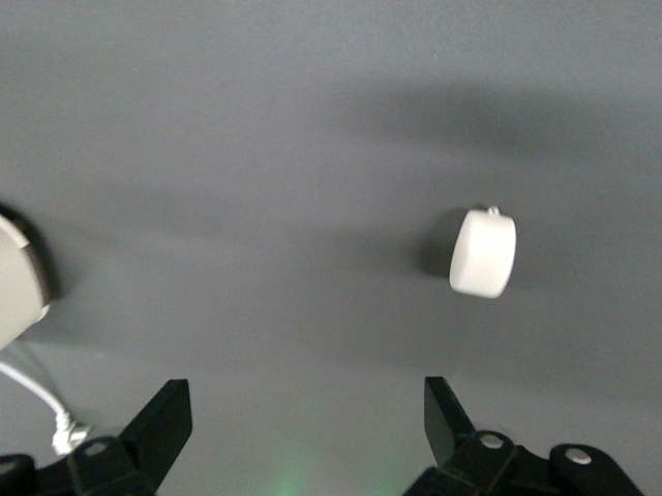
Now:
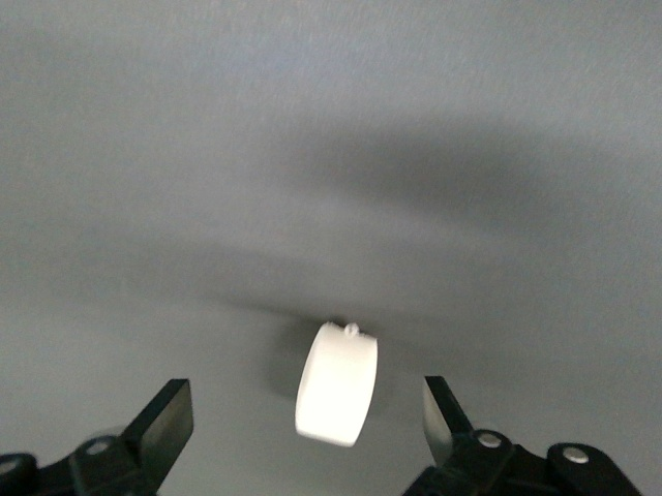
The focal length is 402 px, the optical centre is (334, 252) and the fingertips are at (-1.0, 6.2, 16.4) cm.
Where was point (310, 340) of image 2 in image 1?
[458, 225]
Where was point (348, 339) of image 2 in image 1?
[494, 216]
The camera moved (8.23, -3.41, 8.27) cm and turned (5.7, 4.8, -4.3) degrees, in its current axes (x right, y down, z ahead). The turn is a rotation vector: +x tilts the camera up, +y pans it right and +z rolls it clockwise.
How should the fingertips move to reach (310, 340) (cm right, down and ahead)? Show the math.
Match in image 1: (458, 225)
Lens distortion: small
Without the rotation = (458, 225) rotated by (-5.7, -4.8, 4.3) degrees = (422, 273)
Disparity in x = 422 - 310 = 112 px
Pixels from centre = 422 - 334 = 88 px
Depth = (focal length × move right - pixels from centre × move ahead) / disparity = (402 × 8.23 - 88 × 8.27) / 112 = (3308.46 - 727.76) / 112 = 2580.7 / 112 = 23.0 cm
Right of the camera = (x - centre x) × depth / focal length = (310 - 334) × 23.0 / 402 = -1.4 cm
Down from the camera = (y - centre y) × depth / focal length = (340 - 252) × 23.0 / 402 = 5.0 cm
Offset = (right, down, depth) - fingertips = (-1.4, 5.0, 23.0) - (-1.0, 6.2, 16.4) = (-0.4, -1.2, 6.6) cm
If I closed now, would that point be between the fingertips? no
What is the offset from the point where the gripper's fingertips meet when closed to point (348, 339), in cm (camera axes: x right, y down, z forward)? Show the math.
Match in image 1: (494, 216)
Lens distortion: small
Without the rotation = (494, 216) rotated by (-5.7, -4.8, 4.3) degrees = (457, 267)
Disparity in x = 457 - 348 = 109 px
Pixels from centre = 457 - 334 = 123 px
Depth = (focal length × move right - pixels from centre × move ahead) / disparity = (402 × 8.23 - 123 × 8.27) / 109 = (3308.46 - 1017.21) / 109 = 2291.25 / 109 = 21.0 cm
Right of the camera = (x - centre x) × depth / focal length = (348 - 334) × 21.0 / 402 = 0.7 cm
Down from the camera = (y - centre y) × depth / focal length = (339 - 252) × 21.0 / 402 = 4.5 cm
Offset = (right, down, depth) - fingertips = (0.7, 4.5, 21.0) - (-1.0, 6.2, 16.4) = (1.7, -1.7, 4.6) cm
If I closed now, would that point be between the fingertips? no
